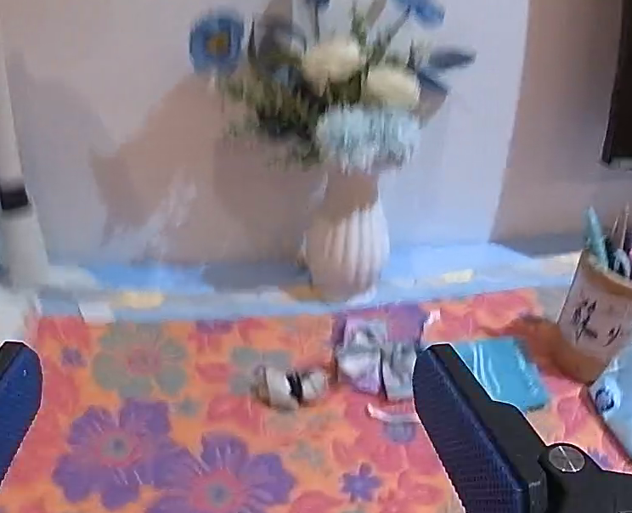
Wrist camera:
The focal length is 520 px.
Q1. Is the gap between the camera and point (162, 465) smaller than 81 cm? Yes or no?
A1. Yes

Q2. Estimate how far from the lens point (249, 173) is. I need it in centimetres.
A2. 60.3 cm

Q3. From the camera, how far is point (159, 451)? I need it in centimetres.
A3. 38.8 cm

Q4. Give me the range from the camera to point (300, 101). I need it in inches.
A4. 19.7 in

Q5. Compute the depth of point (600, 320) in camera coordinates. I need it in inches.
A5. 17.6 in

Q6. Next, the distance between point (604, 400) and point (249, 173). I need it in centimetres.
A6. 46.1 cm

